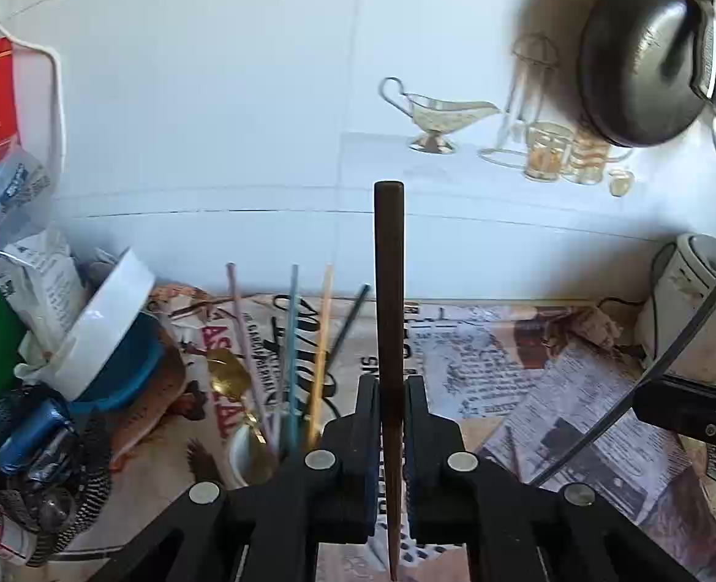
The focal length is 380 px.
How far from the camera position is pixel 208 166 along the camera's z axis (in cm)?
37.8

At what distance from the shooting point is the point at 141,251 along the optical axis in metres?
0.43

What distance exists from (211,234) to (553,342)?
0.52 m

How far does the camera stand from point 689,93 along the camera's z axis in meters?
0.26

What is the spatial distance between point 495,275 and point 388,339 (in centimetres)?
44.5

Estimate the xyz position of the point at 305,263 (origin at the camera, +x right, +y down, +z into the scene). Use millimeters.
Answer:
(-65, -34, 468)

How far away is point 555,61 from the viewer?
31.8 centimetres

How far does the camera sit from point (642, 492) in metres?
0.32

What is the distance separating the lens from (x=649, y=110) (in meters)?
0.29

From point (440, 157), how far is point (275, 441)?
1.094 feet

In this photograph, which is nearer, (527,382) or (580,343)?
(527,382)

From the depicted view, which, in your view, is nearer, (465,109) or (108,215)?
(465,109)

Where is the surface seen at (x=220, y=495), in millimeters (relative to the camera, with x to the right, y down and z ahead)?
(-30, 43, 68)

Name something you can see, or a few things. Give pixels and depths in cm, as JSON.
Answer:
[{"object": "brown wooden chopstick", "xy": [389, 290], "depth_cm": 9.3}, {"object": "black wok", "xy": [644, 76], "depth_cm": 25.5}]

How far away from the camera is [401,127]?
0.37 metres

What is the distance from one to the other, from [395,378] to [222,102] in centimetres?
35.2

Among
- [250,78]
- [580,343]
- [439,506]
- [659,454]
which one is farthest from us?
[580,343]

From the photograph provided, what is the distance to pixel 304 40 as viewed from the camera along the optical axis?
30.4 centimetres
